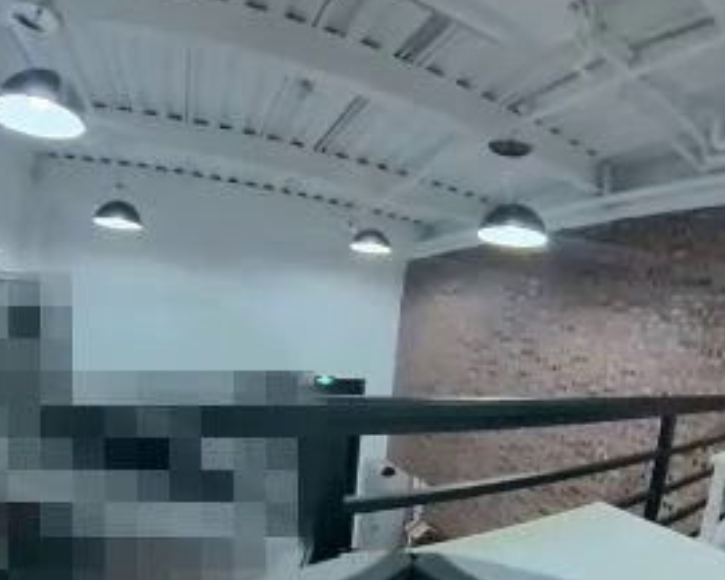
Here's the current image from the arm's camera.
Operator: I'd like to know which is nearer the camera: the spot at pixel (312, 12) or the table @ (686, 573). Reply in plain English.
Robot: Out of the spot at pixel (312, 12) and the table @ (686, 573), closest to the camera is the table @ (686, 573).
Operator: Checking: how far is the spot at pixel (312, 12) from the table @ (686, 573)? Reply in plain English.
Robot: The distance from the spot at pixel (312, 12) to the table @ (686, 573) is 9.3 ft.
Operator: Estimate the distance that separates the spot at pixel (116, 336) and the spot at pixel (621, 240). Reply in plain English.
Robot: A straight line from the spot at pixel (116, 336) to the spot at pixel (621, 240) would be 18.2 ft long.
